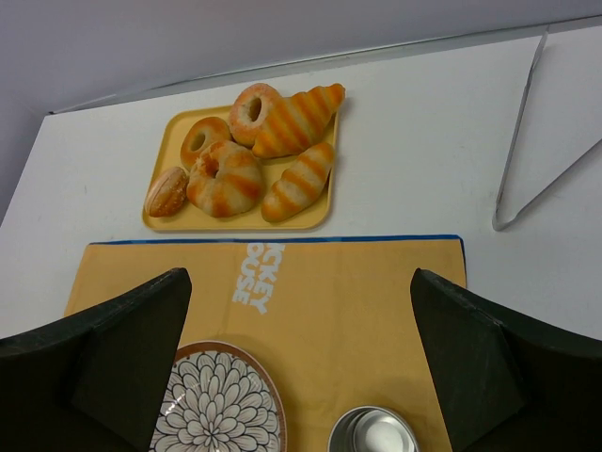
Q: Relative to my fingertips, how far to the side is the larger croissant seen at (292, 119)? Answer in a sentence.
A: The side offset from the fingertips to the larger croissant seen at (292, 119) works out to 0.4 inches to the left.
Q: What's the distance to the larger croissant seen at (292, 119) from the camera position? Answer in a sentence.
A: The larger croissant seen at (292, 119) sits 19.6 inches from the camera.
